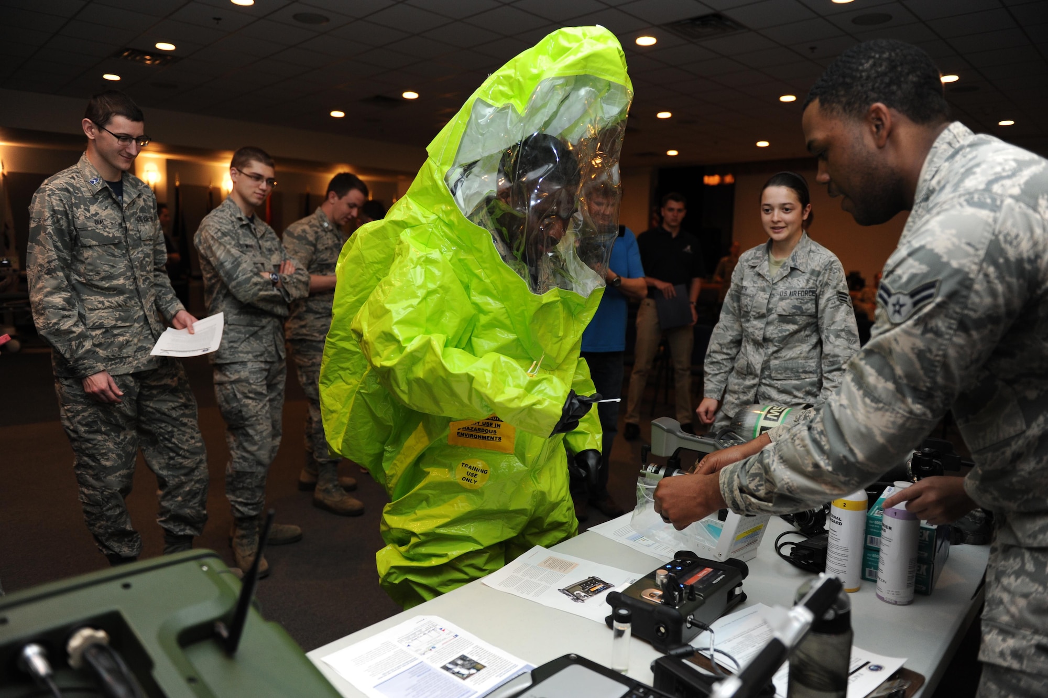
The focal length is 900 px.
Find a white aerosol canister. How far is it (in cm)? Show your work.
Position in the image: (898, 556)
Opposite edges: (895, 604), (901, 502)
Span in pixels = √((901 − 895)² + (604 − 502)²) = 102 px
Actual span ≈ 19.1 cm
Distance = focal length × actual span / span in pixels = 900 × 19.1 / 102 = 168.5 cm
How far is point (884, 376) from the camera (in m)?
1.249
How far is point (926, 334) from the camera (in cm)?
120.6
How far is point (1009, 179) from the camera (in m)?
1.210
